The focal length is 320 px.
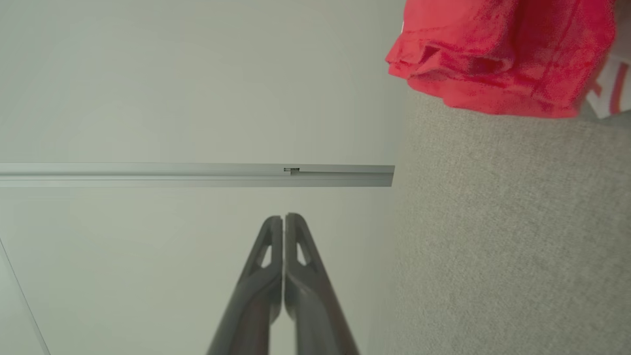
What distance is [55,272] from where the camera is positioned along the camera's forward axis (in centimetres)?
75.9

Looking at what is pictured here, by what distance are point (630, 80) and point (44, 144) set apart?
88.1 cm

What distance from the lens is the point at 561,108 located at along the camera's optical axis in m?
0.119

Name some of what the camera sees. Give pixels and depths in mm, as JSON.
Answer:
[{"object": "desk", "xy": [546, 259], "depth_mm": 176}, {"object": "garment", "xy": [505, 24], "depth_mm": 112}]

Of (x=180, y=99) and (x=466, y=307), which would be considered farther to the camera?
(x=180, y=99)

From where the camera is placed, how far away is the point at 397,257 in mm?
392

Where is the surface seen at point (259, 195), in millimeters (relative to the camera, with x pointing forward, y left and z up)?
(752, 134, -43)

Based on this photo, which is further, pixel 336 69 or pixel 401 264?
pixel 336 69

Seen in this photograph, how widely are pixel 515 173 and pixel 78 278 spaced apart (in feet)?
3.214

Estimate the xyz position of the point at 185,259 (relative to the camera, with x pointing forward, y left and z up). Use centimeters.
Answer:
(78.9, 33.5, -21.0)

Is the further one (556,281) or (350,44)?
(350,44)

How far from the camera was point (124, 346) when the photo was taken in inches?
34.36

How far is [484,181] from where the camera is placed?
23.0cm

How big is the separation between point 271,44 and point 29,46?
479 mm

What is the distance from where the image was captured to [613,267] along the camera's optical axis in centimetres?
14.3

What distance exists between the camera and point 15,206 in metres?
0.680

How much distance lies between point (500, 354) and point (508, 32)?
0.186 m

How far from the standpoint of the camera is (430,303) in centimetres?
29.6
